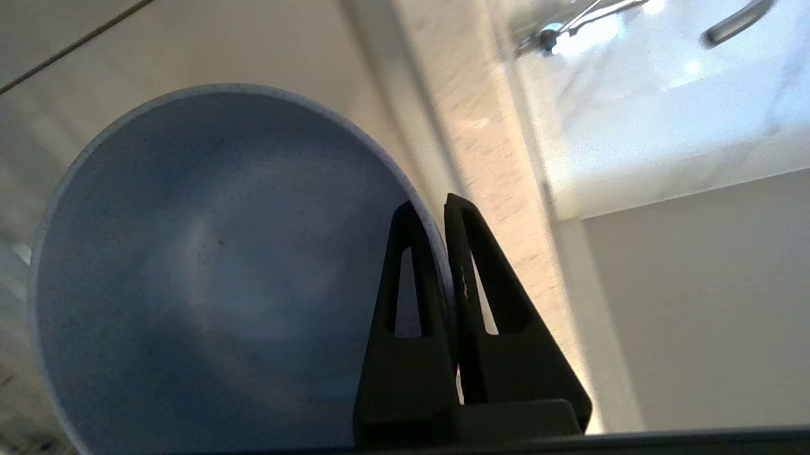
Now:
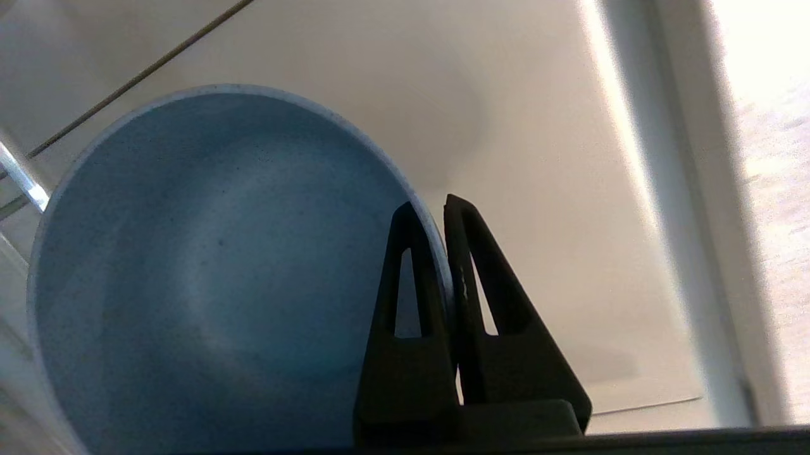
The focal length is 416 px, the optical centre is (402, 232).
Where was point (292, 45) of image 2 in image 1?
[157, 66]
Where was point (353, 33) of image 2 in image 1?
[200, 62]
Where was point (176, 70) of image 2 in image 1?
[69, 76]
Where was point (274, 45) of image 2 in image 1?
[143, 65]
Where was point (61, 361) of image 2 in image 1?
on the gripper
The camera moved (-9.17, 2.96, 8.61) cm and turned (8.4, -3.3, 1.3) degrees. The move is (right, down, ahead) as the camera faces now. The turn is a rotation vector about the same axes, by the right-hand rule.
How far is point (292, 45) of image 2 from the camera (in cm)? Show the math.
In image 1: (157, 66)
Lens distortion: small
With the camera's turn undone = (157, 66) rotated by (-8.4, 3.3, -1.3) degrees = (195, 142)
Parallax in x = 195 - 292 = -97 px
Pixels from centre = 195 - 402 = -207 px
Depth = (focal length × move right - pixels from centre × move ahead) / parallax = (416 × (-9.17) - (-207) × 8.61) / (-97) = (-3814.72 - (-1782.27)) / (-97) = -2032.45 / (-97) = 21.0 cm
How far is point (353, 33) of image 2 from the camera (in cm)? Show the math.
In image 1: (200, 62)
Lens distortion: small
With the camera's turn undone = (200, 62) rotated by (-8.4, 3.3, -1.3) degrees = (234, 137)
Parallax in x = 234 - 353 = -119 px
Pixels from centre = 234 - 402 = -168 px
Depth = (focal length × move right - pixels from centre × move ahead) / parallax = (416 × (-9.17) - (-168) × 8.61) / (-119) = (-3814.72 - (-1446.48)) / (-119) = -2368.24 / (-119) = 19.9 cm
